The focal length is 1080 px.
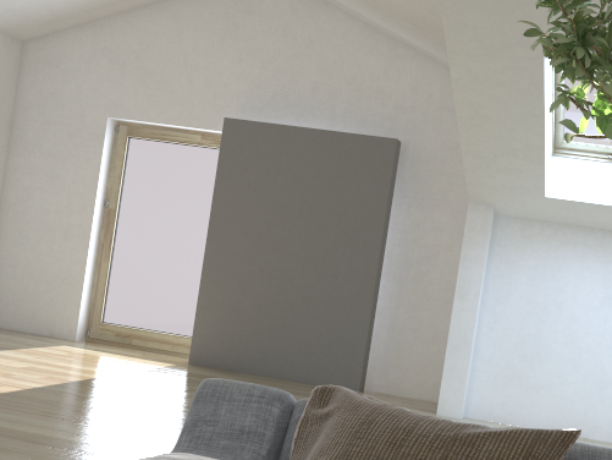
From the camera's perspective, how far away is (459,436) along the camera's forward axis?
1.96 meters

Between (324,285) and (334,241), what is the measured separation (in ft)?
1.30

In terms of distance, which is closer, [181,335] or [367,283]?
[367,283]

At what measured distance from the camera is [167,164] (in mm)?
10660

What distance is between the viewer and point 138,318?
10618 mm

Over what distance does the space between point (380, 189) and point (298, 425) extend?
741 centimetres

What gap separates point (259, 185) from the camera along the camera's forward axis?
9828 mm

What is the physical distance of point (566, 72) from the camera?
7.92 feet

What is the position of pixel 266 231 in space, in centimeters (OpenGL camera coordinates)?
(-34, -2, -977)

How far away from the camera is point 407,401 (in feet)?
30.2

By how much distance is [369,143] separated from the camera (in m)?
9.58

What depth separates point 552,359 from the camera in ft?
27.8

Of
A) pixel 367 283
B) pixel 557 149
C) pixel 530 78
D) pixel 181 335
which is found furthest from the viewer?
pixel 181 335

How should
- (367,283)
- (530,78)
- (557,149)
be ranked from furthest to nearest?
(367,283) > (557,149) > (530,78)

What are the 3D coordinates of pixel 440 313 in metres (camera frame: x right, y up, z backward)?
(1.20, -0.75, -9.59)

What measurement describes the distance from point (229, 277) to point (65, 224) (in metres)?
1.87

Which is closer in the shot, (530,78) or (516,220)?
(530,78)

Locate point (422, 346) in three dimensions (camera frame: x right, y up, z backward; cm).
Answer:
(104, -104, -961)

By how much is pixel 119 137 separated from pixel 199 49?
119cm

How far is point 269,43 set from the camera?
10252 mm

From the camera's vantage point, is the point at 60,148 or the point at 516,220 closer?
the point at 516,220

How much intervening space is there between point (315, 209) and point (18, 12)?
324cm

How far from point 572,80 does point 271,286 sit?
731 cm
